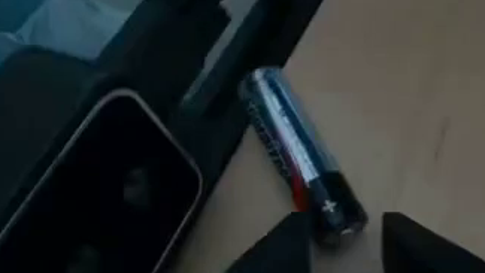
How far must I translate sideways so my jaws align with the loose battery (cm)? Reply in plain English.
Laterally, the loose battery lies away from the gripper tips by 0.9 cm left.
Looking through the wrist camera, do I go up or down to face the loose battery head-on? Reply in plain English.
In the wrist camera image, pointing straight at the loose battery requires the gripper to move up.
